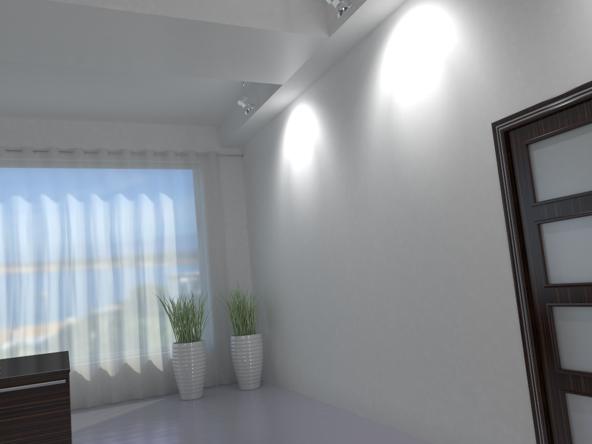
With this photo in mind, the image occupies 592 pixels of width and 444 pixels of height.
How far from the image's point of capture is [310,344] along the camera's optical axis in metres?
5.44

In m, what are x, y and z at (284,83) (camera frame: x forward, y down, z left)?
(5.11, -1.38, 0.11)

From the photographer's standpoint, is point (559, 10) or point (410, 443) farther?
point (410, 443)

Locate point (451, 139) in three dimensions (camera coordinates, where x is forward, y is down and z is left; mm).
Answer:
(3394, -549, -1027)

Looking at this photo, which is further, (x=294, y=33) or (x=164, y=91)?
(x=164, y=91)

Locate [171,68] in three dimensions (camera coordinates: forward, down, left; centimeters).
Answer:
(454, -136, 110)

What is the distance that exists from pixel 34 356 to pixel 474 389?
10.3 feet

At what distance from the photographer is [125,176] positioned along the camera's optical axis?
6531 mm

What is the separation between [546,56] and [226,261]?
5.01 metres

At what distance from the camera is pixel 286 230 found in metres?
5.93

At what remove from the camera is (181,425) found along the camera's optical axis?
482 centimetres

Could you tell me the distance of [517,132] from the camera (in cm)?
293

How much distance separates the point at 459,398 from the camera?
341 cm

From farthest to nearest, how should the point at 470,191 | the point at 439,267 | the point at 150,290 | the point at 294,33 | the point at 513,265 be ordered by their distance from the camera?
the point at 150,290, the point at 294,33, the point at 439,267, the point at 470,191, the point at 513,265

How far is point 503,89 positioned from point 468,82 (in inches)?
11.7

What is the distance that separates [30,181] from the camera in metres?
6.06

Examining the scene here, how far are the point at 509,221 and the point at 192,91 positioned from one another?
4.07m

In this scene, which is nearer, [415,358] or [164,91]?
[415,358]

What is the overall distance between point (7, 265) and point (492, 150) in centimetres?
534

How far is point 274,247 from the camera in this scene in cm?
629

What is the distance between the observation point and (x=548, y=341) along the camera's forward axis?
9.13 ft

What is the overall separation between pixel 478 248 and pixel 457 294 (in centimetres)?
37

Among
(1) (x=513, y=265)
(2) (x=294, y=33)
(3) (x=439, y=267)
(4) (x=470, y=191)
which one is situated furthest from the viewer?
(2) (x=294, y=33)
